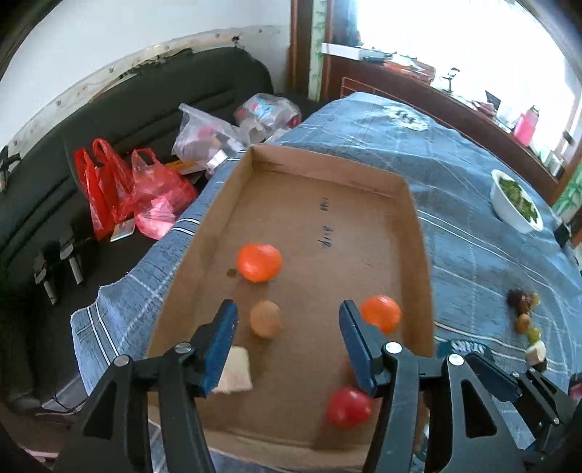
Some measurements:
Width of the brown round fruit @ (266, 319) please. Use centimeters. roughly 2.3 cm
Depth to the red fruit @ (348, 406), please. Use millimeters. Around 120 mm.
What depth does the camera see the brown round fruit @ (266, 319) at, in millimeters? The brown round fruit @ (266, 319) sits about 157 mm away.
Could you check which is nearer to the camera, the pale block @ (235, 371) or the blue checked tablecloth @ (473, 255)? The pale block is the nearer one.
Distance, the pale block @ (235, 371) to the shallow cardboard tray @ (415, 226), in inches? Close to 8.5 in.
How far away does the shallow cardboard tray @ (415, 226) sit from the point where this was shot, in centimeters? Depth: 21.3 cm.
